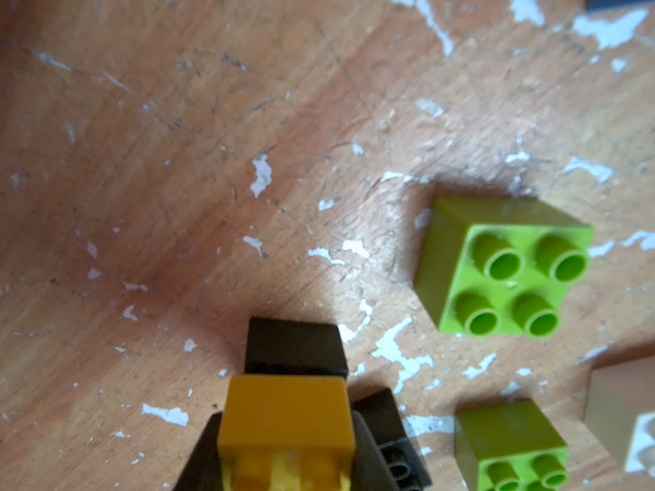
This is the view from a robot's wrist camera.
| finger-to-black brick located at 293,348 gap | 2.2 cm |
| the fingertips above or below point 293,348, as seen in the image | below |
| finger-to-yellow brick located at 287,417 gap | 2.2 cm |
